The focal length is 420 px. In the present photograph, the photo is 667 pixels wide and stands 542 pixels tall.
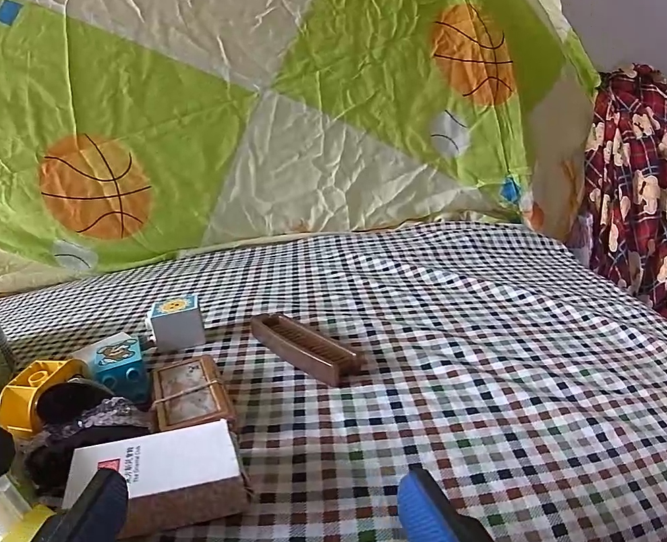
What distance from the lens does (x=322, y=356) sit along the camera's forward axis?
254 millimetres

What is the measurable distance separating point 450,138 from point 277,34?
0.880ft

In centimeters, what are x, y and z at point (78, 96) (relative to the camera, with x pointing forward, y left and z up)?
(43.5, 31.1, 24.9)

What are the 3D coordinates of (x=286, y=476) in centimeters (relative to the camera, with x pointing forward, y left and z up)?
(17.0, 1.9, -9.2)

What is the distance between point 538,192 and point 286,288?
0.429 meters

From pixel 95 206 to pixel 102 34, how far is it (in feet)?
0.800

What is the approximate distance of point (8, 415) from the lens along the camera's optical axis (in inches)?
6.63

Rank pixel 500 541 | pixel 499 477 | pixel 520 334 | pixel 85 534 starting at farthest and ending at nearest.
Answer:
pixel 520 334 > pixel 499 477 > pixel 500 541 > pixel 85 534

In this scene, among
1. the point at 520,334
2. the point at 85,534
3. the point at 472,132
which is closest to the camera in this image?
the point at 85,534

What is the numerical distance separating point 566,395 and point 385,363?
0.121m

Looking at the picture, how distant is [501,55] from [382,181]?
28.4 cm

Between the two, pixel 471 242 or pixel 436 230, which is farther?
pixel 436 230

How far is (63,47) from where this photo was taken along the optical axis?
40.9 cm

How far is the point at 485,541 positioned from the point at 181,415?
0.166m

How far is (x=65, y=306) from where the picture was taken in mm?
430

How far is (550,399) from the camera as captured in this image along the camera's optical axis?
0.211 meters

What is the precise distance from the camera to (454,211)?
0.584 meters

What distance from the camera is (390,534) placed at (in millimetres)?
136

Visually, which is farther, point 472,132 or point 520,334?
point 472,132

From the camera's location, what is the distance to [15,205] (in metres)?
0.450

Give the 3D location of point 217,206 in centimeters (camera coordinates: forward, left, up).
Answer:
(52.9, 14.9, 8.9)

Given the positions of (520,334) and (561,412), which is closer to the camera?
(561,412)

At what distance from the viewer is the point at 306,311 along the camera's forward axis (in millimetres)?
346
